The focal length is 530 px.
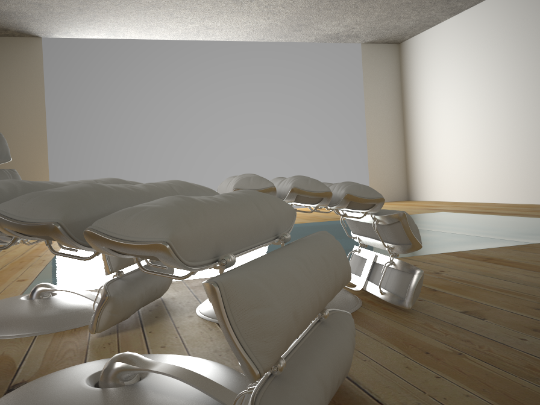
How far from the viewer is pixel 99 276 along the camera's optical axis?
259cm

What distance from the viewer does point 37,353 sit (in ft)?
4.58

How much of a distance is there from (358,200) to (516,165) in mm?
5242

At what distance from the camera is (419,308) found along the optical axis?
5.42 feet

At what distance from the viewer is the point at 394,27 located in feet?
24.0

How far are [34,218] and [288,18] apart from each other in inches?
252

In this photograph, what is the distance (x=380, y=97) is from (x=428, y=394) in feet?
24.9

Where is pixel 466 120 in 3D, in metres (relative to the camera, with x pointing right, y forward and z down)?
(2.53, 6.90, -1.06)

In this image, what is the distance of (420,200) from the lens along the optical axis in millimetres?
8041

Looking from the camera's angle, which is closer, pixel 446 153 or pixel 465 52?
pixel 465 52

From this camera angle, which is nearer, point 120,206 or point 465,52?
point 120,206

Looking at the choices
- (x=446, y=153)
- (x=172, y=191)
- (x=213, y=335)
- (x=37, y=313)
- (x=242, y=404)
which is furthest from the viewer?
(x=446, y=153)

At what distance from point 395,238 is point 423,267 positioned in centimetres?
79

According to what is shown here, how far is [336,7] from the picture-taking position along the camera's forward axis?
630 centimetres

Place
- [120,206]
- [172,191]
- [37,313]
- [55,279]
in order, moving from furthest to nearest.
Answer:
[55,279] → [37,313] → [172,191] → [120,206]

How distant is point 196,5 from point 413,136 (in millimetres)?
3907

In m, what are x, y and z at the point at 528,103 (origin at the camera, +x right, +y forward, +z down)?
(2.84, 5.87, -1.08)

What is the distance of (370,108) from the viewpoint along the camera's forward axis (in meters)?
8.16

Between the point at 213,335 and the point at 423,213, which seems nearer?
the point at 213,335

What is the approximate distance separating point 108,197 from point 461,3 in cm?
664

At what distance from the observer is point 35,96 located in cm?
679

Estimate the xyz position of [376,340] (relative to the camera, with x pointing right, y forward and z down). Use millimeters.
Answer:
(266, 1352, 343)

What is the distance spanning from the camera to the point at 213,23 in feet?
21.8
